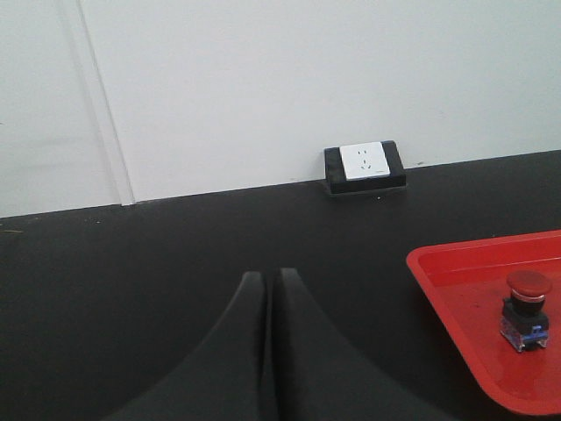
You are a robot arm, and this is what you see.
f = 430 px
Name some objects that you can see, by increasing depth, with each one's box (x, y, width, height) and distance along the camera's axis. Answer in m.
small bottle with red cap: [501, 270, 51, 83], 0.419 m
red tray: [407, 230, 154, 185], 0.544 m
black and white power outlet: [324, 140, 82, 56], 0.854 m

